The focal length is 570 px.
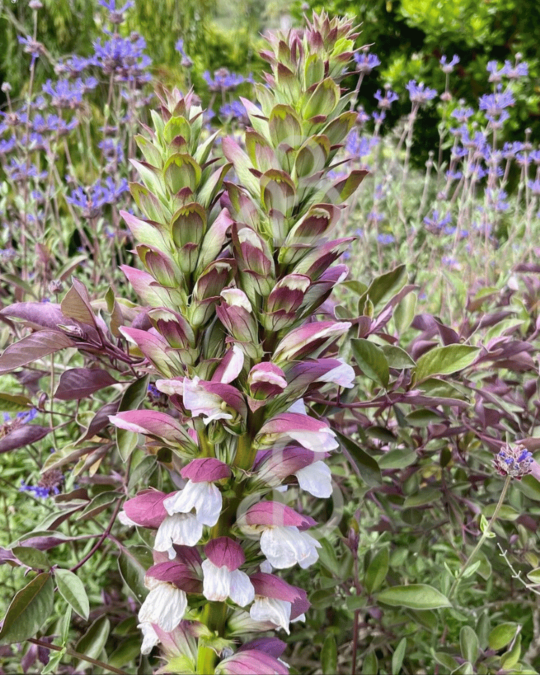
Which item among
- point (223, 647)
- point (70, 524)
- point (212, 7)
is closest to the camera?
point (223, 647)

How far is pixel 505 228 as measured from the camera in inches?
184

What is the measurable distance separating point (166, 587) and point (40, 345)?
25cm

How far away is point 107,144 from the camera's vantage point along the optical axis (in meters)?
1.66

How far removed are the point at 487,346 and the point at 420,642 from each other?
49cm

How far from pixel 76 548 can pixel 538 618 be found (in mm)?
826

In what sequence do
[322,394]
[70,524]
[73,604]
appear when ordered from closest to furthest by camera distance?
[73,604], [322,394], [70,524]

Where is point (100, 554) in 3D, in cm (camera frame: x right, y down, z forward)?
(-31, 40, 104)

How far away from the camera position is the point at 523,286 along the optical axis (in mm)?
1306

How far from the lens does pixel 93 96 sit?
4430 millimetres

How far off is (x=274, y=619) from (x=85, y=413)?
46 cm

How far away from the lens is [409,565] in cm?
102

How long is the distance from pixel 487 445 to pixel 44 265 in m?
0.78

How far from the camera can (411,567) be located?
94cm

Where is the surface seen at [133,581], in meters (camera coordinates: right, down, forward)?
(-0.14, 0.25, 0.59)

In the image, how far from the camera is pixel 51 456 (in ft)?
2.55

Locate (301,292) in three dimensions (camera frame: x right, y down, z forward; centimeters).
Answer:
(2, -3, 39)

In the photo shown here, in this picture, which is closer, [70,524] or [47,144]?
[70,524]

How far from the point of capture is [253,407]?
408 millimetres

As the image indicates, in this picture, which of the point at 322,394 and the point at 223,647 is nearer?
the point at 223,647

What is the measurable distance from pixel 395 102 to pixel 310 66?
14.8 feet

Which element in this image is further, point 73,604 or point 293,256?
point 73,604

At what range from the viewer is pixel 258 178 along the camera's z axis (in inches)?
16.3
